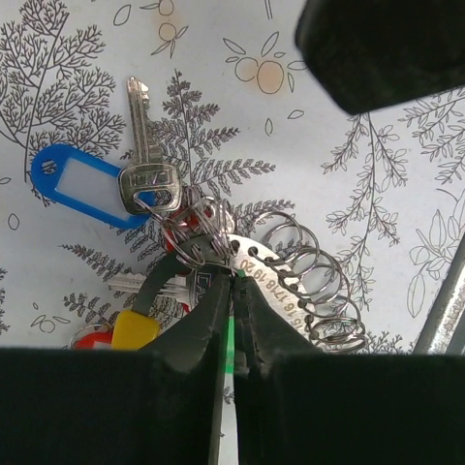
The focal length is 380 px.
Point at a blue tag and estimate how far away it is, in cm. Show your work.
Pixel: (77, 179)
Opposite edges: (81, 211), (102, 160)
Size in pixels = sqrt((102 - 81)**2 + (211 - 160)**2) = 55 px
Real size ~ 2.2 cm
Depth = focal length * real size / size in pixels = 380 * 2.2 / 55 = 15.2 cm
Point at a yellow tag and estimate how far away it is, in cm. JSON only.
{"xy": [135, 329], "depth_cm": 14.9}
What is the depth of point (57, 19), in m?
0.140
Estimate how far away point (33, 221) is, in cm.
15.0
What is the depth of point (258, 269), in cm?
15.8
